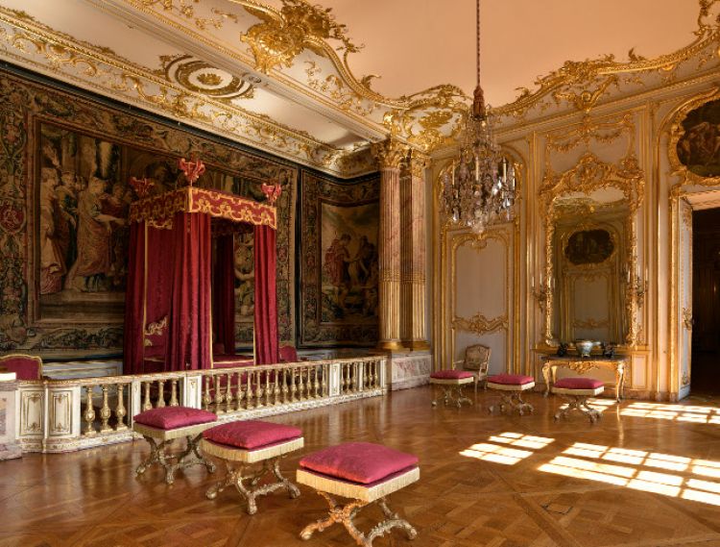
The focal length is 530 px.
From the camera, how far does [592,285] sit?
8.47m

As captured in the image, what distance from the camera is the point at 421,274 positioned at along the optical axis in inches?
388

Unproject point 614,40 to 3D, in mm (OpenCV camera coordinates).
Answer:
(3197, -2914, 6617)

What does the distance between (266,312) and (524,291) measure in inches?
176

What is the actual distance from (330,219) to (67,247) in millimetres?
5059

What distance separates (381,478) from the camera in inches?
111

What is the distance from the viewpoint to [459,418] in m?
6.35

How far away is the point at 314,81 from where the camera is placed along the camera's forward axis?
24.8 ft

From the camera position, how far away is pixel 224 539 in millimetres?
2912

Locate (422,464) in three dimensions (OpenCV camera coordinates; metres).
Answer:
(0.52, 1.57, 4.32)

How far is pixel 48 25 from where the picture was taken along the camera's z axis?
6.09 metres

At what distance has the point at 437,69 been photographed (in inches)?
291

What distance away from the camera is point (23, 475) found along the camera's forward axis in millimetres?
4070

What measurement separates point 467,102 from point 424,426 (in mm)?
5275

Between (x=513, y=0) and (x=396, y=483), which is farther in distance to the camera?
(x=513, y=0)

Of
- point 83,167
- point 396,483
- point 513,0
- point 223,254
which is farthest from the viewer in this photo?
point 223,254

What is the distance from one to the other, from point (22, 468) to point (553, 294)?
7.50 m

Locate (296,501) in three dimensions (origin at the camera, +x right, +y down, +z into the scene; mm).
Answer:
(-426, 1517, 3518)

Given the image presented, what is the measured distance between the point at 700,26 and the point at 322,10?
4470 millimetres

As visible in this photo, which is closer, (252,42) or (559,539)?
(559,539)

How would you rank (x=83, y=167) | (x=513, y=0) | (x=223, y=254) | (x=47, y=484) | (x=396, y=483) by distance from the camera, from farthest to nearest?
(x=223, y=254) → (x=83, y=167) → (x=513, y=0) → (x=47, y=484) → (x=396, y=483)

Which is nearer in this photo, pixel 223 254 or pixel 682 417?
pixel 682 417

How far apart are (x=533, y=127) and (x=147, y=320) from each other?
6904 millimetres
